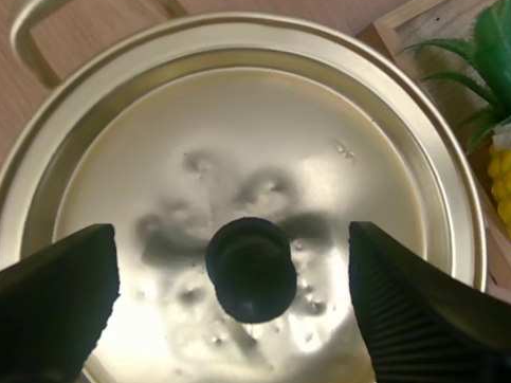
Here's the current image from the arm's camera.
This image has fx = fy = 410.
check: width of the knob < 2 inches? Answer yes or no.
yes

